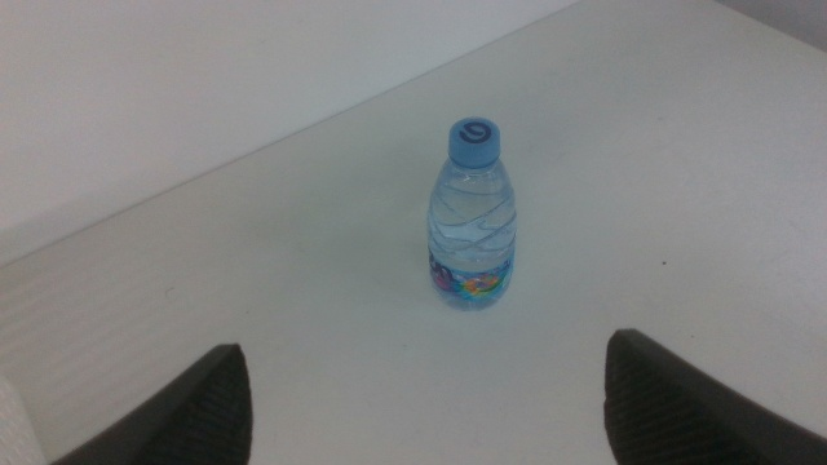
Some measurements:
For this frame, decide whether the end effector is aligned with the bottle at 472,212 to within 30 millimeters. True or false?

False.

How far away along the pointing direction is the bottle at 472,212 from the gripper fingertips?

257 millimeters.

